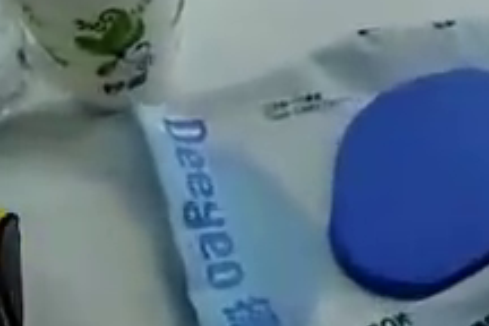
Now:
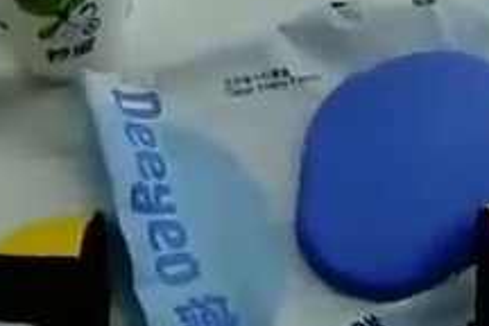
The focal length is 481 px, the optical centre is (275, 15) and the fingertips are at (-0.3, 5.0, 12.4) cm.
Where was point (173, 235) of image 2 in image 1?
[221, 245]
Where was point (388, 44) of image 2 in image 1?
[410, 65]
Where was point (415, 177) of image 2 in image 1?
[437, 186]
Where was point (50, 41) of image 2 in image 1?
[107, 77]
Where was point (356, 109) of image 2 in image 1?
[383, 126]
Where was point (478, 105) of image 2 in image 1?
out of view
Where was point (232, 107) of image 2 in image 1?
[270, 130]
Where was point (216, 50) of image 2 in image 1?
[255, 79]
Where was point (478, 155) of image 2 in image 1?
out of view
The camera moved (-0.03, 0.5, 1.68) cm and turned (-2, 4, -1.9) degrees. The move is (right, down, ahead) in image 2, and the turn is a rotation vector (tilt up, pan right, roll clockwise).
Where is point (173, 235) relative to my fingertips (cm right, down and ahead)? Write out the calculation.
Match in image 1: (221, 245)
Lens distortion: too large to triangulate
Depth ≈ 11.4 cm
Right of the camera ≈ -2.7 cm
Down from the camera ≈ 5.7 cm
Offset = (right, down, depth) − fingertips = (-2.7, 5.7, 11.4) − (-0.3, 5.0, 12.4) = (-2.4, 0.7, -1.0) cm
Is that point where the fingertips would close? maybe
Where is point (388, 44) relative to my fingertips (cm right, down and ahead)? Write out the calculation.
Match in image 1: (410, 65)
Lens distortion: too large to triangulate
Depth ≈ 17.0 cm
Right of the camera = (x − centre x) × depth / focal length = (388 − 275) × 17.0 / 481 = 4.0 cm
Down from the camera = (y − centre y) × depth / focal length = (44 − 15) × 17.0 / 481 = 1.0 cm
Offset = (right, down, depth) − fingertips = (4.0, 1.0, 17.0) − (-0.3, 5.0, 12.4) = (4.3, -4.0, 4.6) cm
Is that point where the fingertips would close? no
